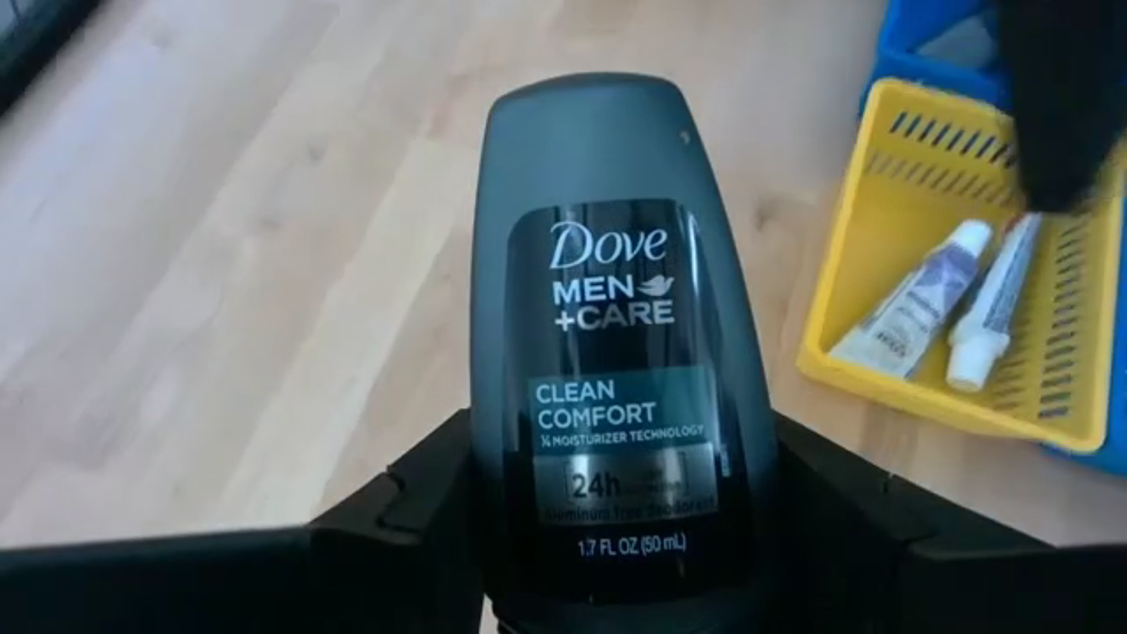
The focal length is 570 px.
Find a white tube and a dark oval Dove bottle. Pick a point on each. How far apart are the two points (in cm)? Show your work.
White tube: pixel (886, 342), depth ~ 27.4 cm
Dark oval Dove bottle: pixel (624, 432), depth ~ 7.3 cm
Difference in the image plane ~ 14.7 cm
Depth difference = 27.4 - 7.3 = 20.1 cm
Total distance = sqrt(difference in the image plane**2 + depth difference**2) = sqrt(14.7**2 + 20.1**2) = 24.9 cm
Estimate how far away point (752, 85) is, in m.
0.348
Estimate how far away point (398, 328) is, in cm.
30.0
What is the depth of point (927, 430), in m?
0.271
